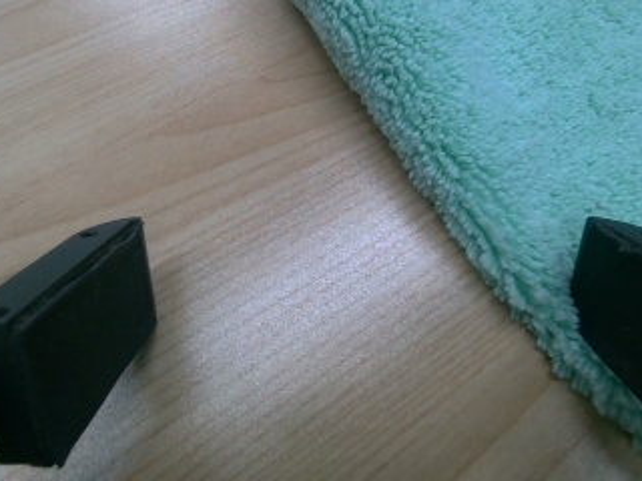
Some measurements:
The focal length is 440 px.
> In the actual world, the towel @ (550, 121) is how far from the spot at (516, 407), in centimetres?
6.5 centimeters
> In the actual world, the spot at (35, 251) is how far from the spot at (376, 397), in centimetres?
8.5 centimeters
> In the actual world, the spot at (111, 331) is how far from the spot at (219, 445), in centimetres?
3.3 centimeters
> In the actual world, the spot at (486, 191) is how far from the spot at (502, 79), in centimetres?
3.2 centimeters
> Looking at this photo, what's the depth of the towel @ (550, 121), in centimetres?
9.9 centimeters
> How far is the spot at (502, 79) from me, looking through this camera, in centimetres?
10.3 centimeters
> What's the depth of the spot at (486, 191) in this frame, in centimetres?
9.0 centimeters
